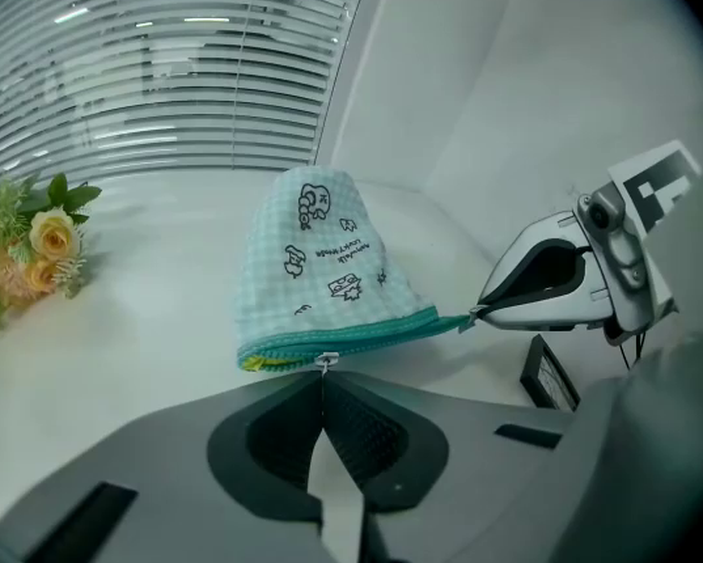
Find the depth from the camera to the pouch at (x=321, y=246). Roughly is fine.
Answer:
about 16 cm
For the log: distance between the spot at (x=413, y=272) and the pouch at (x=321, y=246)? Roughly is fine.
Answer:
about 13 cm
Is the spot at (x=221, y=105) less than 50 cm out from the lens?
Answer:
yes
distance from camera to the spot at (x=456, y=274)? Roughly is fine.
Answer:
about 28 cm
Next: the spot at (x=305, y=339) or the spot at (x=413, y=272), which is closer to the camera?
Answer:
the spot at (x=305, y=339)
